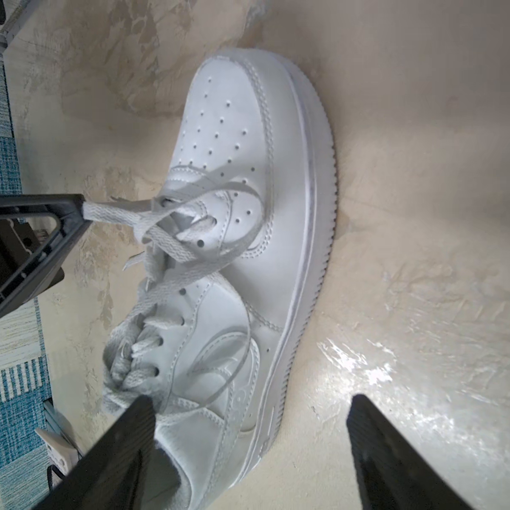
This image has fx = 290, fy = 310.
Is moving up or moving down in the wrist cam view what aims the gripper at the shoe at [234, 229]? -> up
How far laterally do the gripper fingers have to travel to be aligned with the shoe? -> left: 0.3 in
The shoe: still ahead of the fingertips after they advance 1 in in the direction they face? Return a boolean. -> true
